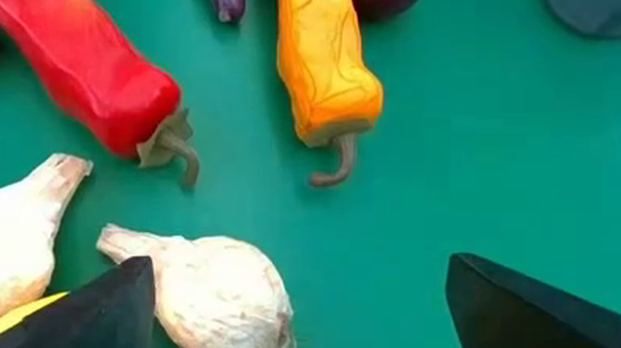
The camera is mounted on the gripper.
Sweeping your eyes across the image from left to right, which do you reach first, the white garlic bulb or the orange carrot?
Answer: the white garlic bulb
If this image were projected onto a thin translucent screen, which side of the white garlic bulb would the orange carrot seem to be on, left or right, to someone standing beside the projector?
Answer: right
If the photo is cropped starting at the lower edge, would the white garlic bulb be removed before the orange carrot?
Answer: yes
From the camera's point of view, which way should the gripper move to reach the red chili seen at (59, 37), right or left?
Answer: left
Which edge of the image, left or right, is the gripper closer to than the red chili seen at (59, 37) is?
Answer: right
